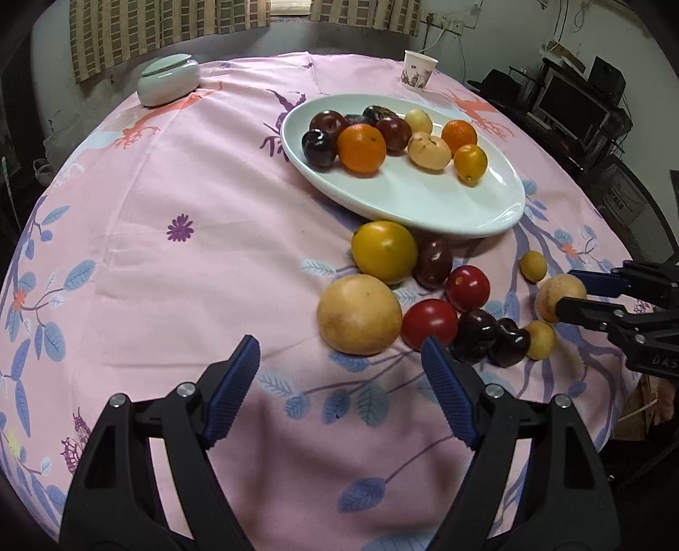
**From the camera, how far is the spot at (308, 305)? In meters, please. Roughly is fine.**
I'd estimate 0.15 m.

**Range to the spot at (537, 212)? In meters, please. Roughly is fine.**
It's about 0.25 m away.

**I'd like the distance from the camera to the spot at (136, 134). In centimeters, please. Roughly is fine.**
27 cm or so.

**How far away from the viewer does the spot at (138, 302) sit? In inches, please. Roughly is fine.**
About 5 in.

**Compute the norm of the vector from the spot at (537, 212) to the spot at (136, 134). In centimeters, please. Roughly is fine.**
The distance is about 57 cm.

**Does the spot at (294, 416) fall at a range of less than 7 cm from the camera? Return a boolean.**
False

